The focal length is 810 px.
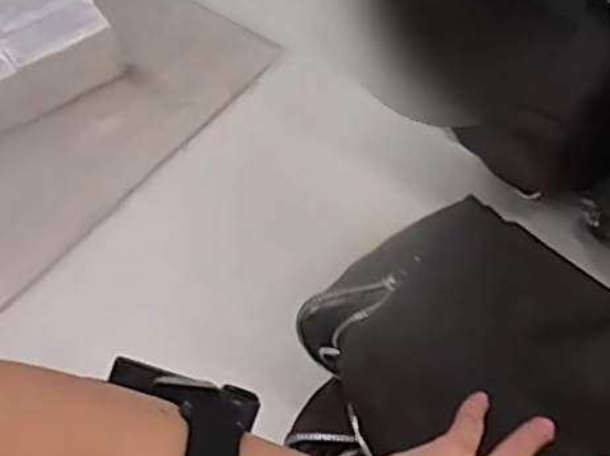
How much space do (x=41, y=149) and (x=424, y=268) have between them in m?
0.361

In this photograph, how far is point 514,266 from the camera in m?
0.483

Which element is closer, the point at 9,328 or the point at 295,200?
the point at 9,328

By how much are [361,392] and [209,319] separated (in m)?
0.247

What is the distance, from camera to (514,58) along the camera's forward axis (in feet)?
1.775

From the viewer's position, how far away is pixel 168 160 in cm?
67.7

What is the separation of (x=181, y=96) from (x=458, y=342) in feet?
1.171

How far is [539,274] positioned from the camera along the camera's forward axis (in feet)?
1.585

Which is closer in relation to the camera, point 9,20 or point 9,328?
point 9,328

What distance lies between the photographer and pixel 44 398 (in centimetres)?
30.1

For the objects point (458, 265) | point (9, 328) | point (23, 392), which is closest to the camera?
point (23, 392)

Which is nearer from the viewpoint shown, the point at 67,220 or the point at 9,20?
the point at 67,220

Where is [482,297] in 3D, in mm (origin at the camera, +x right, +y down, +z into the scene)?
(103, 41, 476)

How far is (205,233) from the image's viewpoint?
665 millimetres

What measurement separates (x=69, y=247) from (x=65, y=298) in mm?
41

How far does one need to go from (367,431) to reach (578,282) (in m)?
0.154

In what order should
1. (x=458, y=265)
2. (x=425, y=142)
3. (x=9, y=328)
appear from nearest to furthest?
1. (x=458, y=265)
2. (x=9, y=328)
3. (x=425, y=142)

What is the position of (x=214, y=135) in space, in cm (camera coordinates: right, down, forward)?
(-7.7, -7.7, 69.3)

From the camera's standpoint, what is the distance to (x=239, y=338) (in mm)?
674

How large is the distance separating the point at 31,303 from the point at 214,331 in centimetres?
15.1

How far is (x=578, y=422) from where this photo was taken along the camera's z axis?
45.6 centimetres

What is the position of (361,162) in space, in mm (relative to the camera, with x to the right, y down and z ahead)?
(47, -54, 696)

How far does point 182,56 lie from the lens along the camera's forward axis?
0.768 metres
